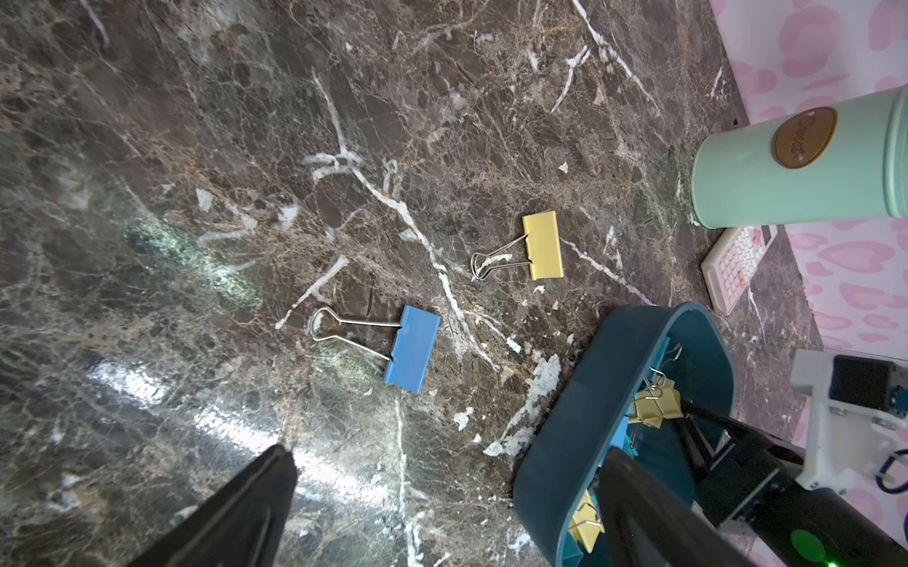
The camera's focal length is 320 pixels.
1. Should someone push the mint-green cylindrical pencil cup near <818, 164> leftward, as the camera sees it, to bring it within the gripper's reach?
yes
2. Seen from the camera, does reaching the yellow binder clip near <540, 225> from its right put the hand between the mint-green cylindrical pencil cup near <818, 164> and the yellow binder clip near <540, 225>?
yes
